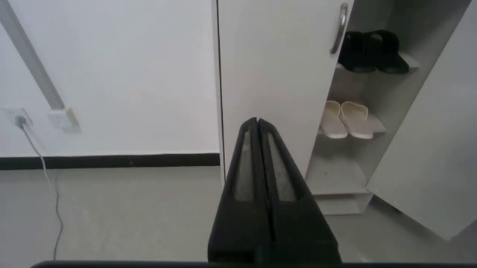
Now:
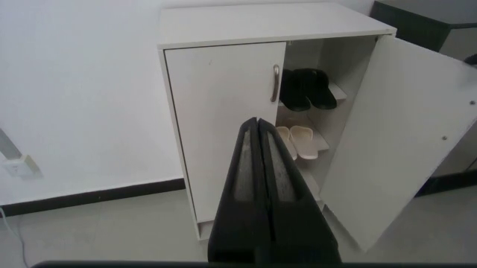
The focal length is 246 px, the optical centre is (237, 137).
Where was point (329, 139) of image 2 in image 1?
[386, 121]
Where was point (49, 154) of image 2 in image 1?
[89, 109]
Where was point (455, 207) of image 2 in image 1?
out of view
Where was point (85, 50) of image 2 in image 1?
out of view
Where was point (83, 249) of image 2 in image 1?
[110, 209]
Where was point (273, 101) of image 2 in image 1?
[332, 53]
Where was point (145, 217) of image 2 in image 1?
[174, 187]
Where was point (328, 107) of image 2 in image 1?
[397, 71]
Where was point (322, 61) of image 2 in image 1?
[389, 28]
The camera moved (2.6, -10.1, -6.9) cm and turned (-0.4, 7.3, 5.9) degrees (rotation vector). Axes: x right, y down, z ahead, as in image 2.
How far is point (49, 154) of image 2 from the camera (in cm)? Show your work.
Match in image 1: (89, 109)
Lens distortion: small
Corrected for the turn = (89, 109) rotated by (0.4, -7.3, -5.9) degrees = (40, 123)
Parallax in y = 123 − 154 = -31 px
Pixels from centre = 123 − 137 = -14 px
Depth = (focal length × move down − pixels from centre × move ahead) / parallax = (246 × (-10.1) − (-14) × (-6.9)) / (-31) = (-2484.6 − 96.6) / (-31) = -2581.2 / (-31) = 83.3 cm
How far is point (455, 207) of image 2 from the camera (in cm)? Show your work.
Match in image 1: out of view, so can't triangulate
Estimated depth ≈ 106.6 cm
